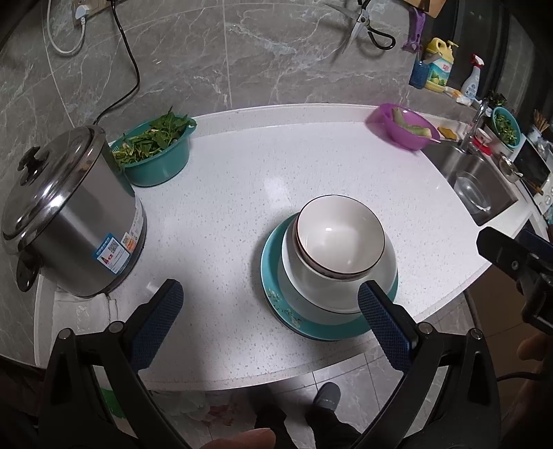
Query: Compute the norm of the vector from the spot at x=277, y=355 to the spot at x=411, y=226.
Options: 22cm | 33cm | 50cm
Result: 33cm
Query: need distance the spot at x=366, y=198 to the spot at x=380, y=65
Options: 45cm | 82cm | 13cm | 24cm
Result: 45cm
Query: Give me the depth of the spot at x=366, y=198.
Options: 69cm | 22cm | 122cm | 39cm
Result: 39cm
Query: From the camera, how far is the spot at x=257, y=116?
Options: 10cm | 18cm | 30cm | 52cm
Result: 52cm
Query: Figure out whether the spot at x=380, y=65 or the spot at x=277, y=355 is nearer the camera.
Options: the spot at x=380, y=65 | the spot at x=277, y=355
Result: the spot at x=277, y=355
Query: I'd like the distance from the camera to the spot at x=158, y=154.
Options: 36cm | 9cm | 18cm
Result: 36cm
